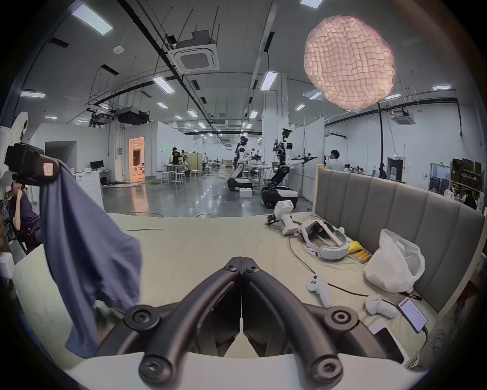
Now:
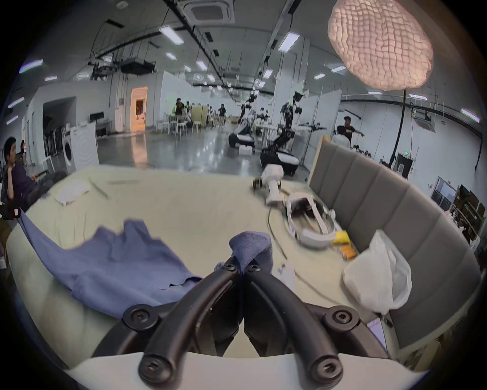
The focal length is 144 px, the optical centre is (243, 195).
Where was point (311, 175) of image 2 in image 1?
[315, 203]
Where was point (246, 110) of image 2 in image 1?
[241, 153]
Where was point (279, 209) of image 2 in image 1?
[295, 236]
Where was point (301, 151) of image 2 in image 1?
[298, 183]
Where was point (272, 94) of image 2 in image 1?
[260, 133]
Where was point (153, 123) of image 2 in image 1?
[152, 173]
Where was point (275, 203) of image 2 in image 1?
[291, 232]
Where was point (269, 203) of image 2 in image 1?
[286, 233]
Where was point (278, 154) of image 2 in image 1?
[278, 190]
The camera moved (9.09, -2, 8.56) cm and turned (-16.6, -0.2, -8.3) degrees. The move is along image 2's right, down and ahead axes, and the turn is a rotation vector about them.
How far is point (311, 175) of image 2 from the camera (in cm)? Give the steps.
In image 1: (315, 203)
Lens distortion: too large to triangulate
Estimated depth ≈ 92.6 cm
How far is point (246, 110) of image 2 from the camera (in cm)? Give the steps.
In image 1: (241, 153)
Lens distortion: too large to triangulate
Estimated depth ≈ 322.5 cm
